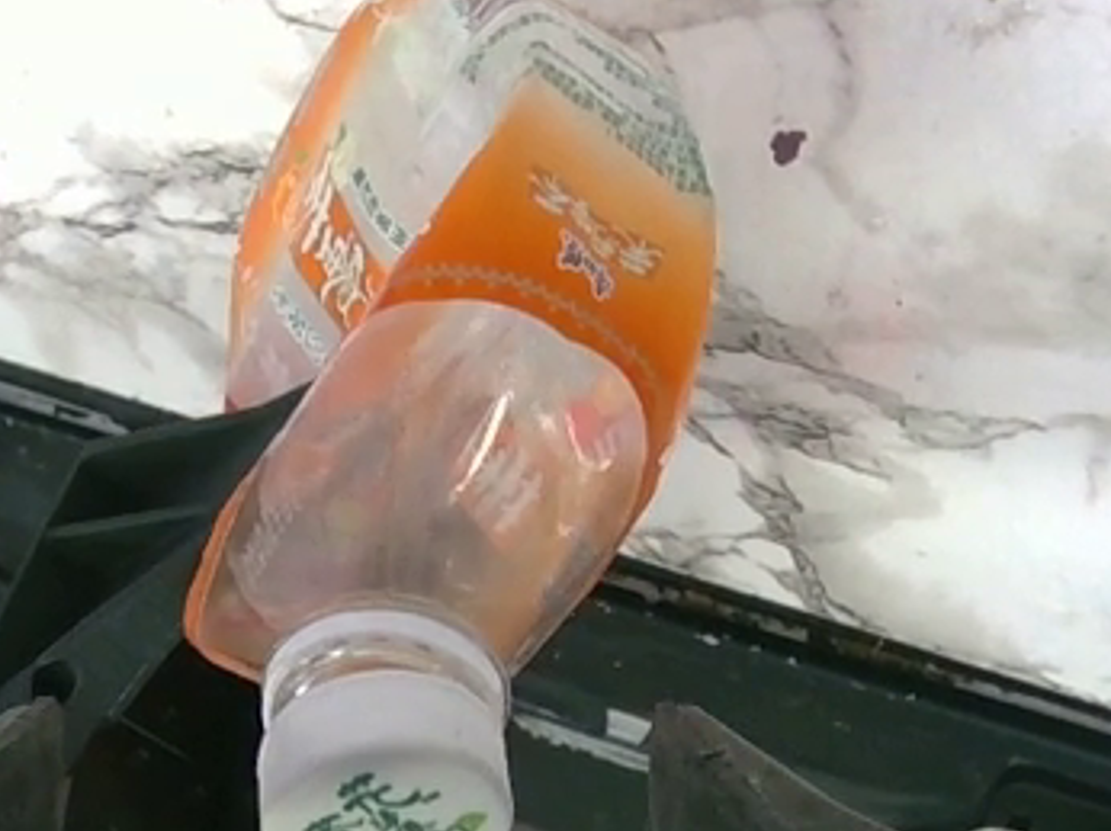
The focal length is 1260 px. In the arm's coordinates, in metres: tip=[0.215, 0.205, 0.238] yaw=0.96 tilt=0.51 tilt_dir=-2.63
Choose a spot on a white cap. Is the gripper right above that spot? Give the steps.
White cap: pixel (380, 768)
Going straight down, the gripper lands at: (352, 735)
Error right in the image ≈ 0.007 m
Error up in the image ≈ 0.004 m
Image right, in the arm's axes = (cos(yaw), sin(yaw)) = (cos(0.96), sin(0.96)) = (0.574, 0.819)
Image up, in the arm's axes = (-sin(yaw), cos(yaw)) = (-0.819, 0.574)
Move = error right · image right + error up · image up = 0.007 · (0.574, 0.819) + 0.004 · (-0.819, 0.574) = (0.001, 0.008) m
Target = tip + move = (0.215, 0.205) + (0.001, 0.008) = (0.216, 0.213) m
Length of the move = √(0.001² + 0.008²) = 0.008 m
Lined up (within 0.02 m)? 0.008 < 0.02, so yes
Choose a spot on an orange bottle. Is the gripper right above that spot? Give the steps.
Orange bottle: pixel (480, 216)
Going straight down, the gripper lands at: (352, 735)
Error right in the image ≈ -0.010 m (measured parallel to the ground, though from here the point appears right of the landing spot)
Error up in the image ≈ 0.041 m
Image right, in the arm's axes = (cos(yaw), sin(yaw)) = (cos(0.96), sin(0.96)) = (0.574, 0.819)
Image up, in the arm's axes = (-sin(yaw), cos(yaw)) = (-0.819, 0.574)
Move = error right · image right + error up · image up = -0.010 · (0.574, 0.819) + 0.041 · (-0.819, 0.574) = (-0.039, 0.015) m
Target = tip + move = (0.215, 0.205) + (-0.039, 0.015) = (0.176, 0.220) m
Length of the move = √((-0.039)² + 0.015²) = 0.042 m
Lined up (within 0.02 m)? 0.042 ≥ 0.02, so no
